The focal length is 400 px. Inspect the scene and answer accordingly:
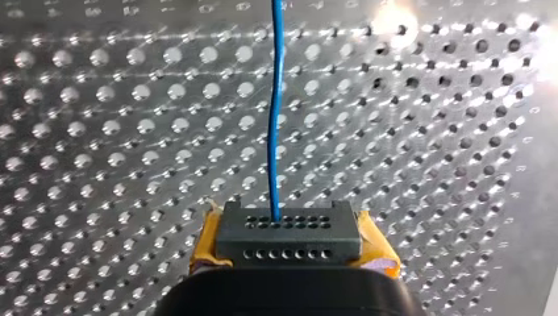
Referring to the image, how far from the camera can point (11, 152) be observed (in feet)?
0.775

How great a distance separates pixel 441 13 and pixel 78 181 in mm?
238

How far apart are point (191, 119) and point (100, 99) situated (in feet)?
0.170

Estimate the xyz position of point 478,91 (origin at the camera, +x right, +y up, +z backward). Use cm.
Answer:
(12.2, 4.8, -24.6)

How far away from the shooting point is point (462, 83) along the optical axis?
0.243 metres

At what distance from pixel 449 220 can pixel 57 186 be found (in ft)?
0.855

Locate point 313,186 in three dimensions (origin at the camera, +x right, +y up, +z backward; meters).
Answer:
(0.022, -0.011, -0.261)

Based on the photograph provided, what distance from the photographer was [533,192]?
0.908ft

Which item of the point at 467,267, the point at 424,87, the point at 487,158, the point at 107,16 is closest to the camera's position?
the point at 107,16

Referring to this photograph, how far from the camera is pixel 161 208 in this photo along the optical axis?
0.847ft

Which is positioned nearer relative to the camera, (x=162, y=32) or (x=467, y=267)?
(x=162, y=32)

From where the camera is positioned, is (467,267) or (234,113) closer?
(234,113)

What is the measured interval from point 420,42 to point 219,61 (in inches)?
4.62

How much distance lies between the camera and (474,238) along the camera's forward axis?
28.7 centimetres

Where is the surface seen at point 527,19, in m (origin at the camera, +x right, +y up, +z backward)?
(0.144, 0.088, -0.231)

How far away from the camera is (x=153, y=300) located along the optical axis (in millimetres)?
285

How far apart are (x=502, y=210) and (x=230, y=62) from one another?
212 millimetres

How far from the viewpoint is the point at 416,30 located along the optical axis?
0.752ft

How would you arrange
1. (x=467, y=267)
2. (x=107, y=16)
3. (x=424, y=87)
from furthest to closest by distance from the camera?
(x=467, y=267)
(x=424, y=87)
(x=107, y=16)

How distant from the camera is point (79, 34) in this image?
0.216 metres

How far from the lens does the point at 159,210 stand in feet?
0.848

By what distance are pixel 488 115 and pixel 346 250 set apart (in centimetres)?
19.2

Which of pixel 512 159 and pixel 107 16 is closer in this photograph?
pixel 107 16
